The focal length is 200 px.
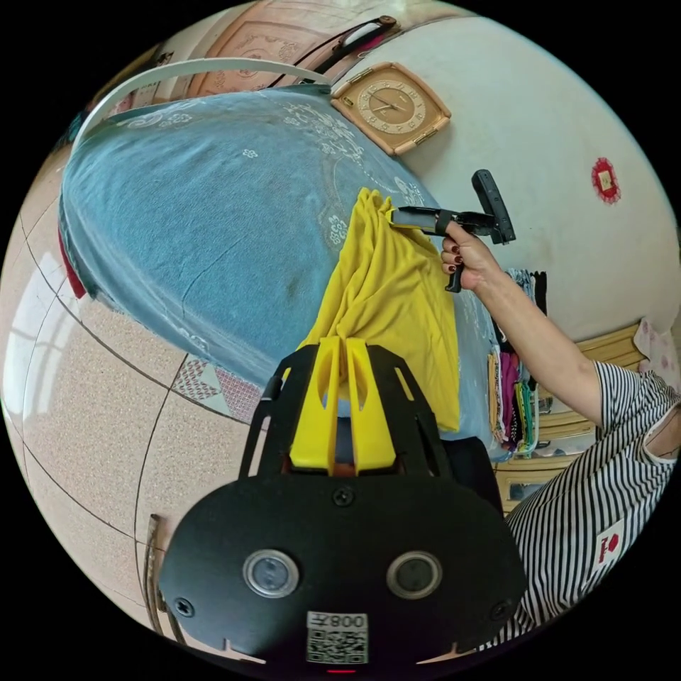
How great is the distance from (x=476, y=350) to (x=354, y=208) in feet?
2.201

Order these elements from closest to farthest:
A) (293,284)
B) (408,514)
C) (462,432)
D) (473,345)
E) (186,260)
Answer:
(408,514)
(186,260)
(293,284)
(462,432)
(473,345)

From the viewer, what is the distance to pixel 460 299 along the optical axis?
2.124 feet

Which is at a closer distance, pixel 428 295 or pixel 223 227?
pixel 223 227

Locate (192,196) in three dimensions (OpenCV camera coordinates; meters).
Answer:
(-0.161, -0.160, 0.139)

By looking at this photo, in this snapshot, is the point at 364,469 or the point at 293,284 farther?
the point at 293,284

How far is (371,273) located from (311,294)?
10.2cm

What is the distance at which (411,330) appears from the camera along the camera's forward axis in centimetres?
32.3

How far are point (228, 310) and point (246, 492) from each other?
17.4 centimetres

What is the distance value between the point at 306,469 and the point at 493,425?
2.964 feet

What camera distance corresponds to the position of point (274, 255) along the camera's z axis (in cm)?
20.0

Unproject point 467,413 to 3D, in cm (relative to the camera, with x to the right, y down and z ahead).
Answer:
(35.1, 19.2, 47.7)

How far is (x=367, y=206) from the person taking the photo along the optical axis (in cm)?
33.6

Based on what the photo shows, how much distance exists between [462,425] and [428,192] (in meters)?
1.044

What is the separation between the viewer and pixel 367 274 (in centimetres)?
27.3

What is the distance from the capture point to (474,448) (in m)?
0.472

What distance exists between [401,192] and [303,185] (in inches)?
18.22

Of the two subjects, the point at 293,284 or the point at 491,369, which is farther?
the point at 491,369

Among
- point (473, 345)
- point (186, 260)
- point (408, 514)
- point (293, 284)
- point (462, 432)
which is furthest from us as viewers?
point (473, 345)

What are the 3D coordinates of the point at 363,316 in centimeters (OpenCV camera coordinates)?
(2.7, -3.7, 25.0)

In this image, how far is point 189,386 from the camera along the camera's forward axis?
1.839ft

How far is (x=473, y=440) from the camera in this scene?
0.500 m

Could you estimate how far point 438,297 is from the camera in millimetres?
437
